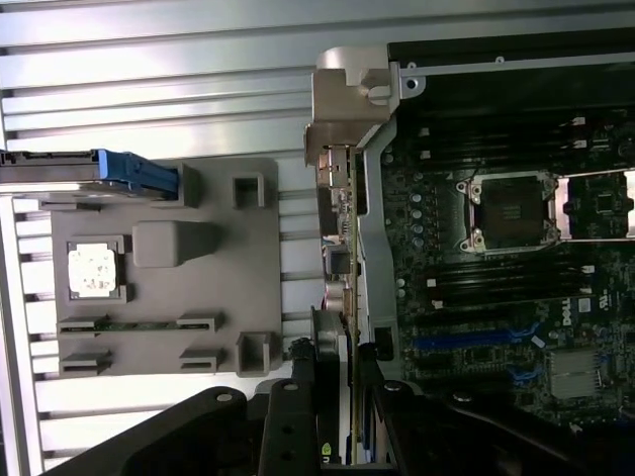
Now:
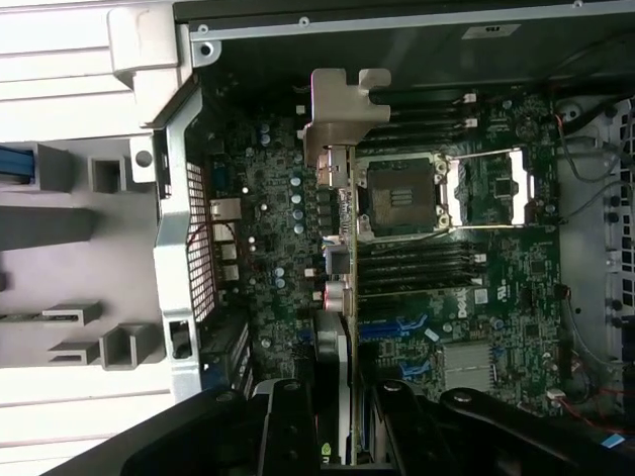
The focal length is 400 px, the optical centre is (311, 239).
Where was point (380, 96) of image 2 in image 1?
[492, 119]
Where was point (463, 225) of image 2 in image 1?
[571, 239]
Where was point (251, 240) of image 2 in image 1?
hidden
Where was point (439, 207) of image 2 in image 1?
[546, 222]
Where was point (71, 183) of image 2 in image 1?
[199, 199]
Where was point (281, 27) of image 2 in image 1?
[478, 65]
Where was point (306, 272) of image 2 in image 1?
[429, 282]
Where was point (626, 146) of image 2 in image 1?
out of view
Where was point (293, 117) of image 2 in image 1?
[413, 138]
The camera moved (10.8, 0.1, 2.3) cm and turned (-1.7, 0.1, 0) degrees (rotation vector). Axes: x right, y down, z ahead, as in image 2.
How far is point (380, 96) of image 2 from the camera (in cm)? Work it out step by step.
Same point in image 1: (492, 119)
Lens distortion: small
Corrected for the turn = (492, 119) rotated by (1.7, -0.1, 0) degrees = (493, 106)
Shift in x = 493 - 380 = 113 px
Pixels from centre = 493 - 311 = 182 px
Depth = (focal length · move right - pixels from centre · move ahead) / shift = (400 · 10.8 - 182 · 2.3) / 113 = (4320 - 418.6) / 113 = 3901.4 / 113 = 34.5 cm
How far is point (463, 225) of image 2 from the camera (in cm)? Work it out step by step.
Same point in image 1: (571, 239)
Lens distortion: small
Corrected for the turn = (571, 239) rotated by (1.7, -0.1, 0) degrees = (570, 227)
Shift in x = 570 - 463 = 107 px
Pixels from centre = 570 - 311 = 259 px
Depth = (focal length · move right - pixels from centre · move ahead) / shift = (400 · 10.8 - 259 · 2.3) / 107 = (4320 - 595.7) / 107 = 3724.3 / 107 = 34.8 cm
